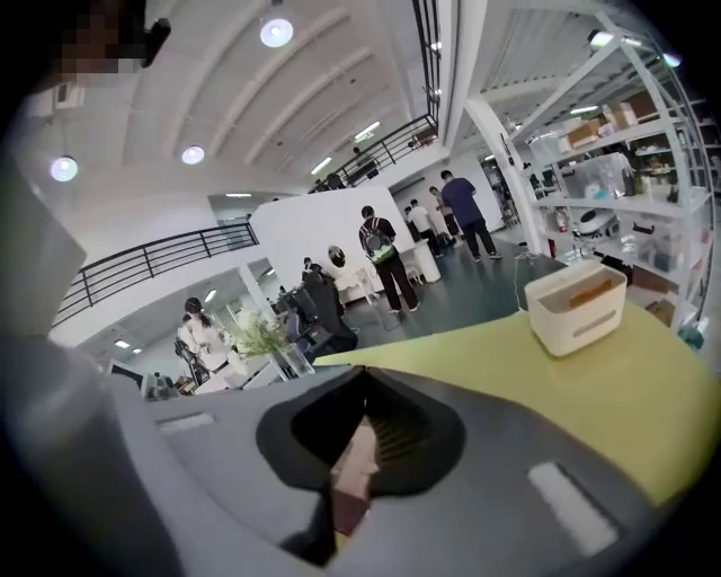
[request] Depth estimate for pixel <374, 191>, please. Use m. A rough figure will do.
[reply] 3.16 meters
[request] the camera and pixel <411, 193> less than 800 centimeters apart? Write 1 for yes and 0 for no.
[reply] 1
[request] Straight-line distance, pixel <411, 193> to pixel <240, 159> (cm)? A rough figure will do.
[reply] 618 centimeters
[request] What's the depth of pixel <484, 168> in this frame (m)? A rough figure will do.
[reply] 4.20 meters
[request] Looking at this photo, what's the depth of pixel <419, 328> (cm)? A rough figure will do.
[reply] 195 centimeters
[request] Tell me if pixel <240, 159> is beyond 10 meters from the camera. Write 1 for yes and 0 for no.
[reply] 0
